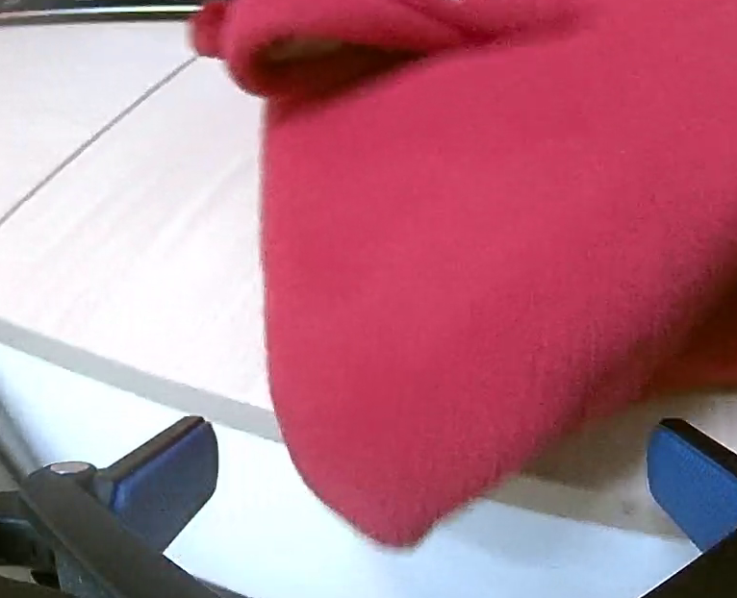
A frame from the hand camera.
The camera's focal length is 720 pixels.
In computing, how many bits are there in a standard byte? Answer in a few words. Eight bits
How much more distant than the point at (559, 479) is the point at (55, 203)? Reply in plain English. 9.6 cm farther.
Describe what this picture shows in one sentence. A piece of red cloth hangs over the edge of a pale surface, with two blue-padded gripper fingers open at the bottom corners of the view.
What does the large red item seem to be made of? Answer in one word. Fabric
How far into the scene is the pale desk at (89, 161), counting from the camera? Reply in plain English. Depth: 28.9 cm.
